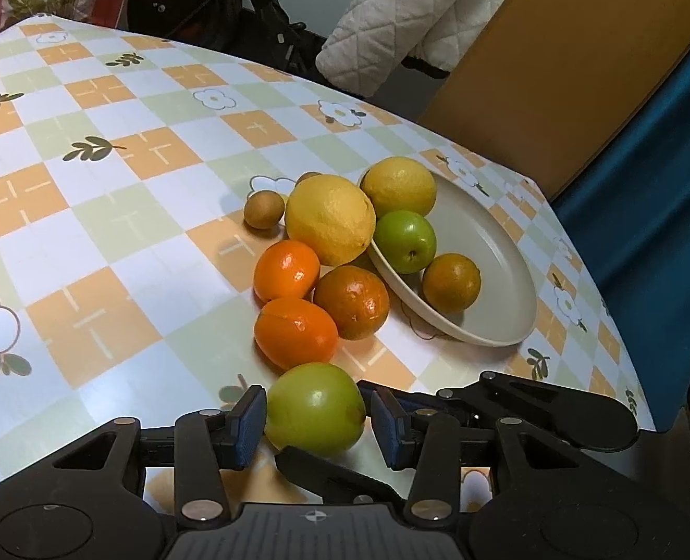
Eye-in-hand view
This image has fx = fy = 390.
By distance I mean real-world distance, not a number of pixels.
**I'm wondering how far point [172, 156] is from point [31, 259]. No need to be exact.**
Estimated: 135 mm.

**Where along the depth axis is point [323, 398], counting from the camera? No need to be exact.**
Its depth is about 151 mm.

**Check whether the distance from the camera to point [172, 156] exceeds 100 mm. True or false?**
True

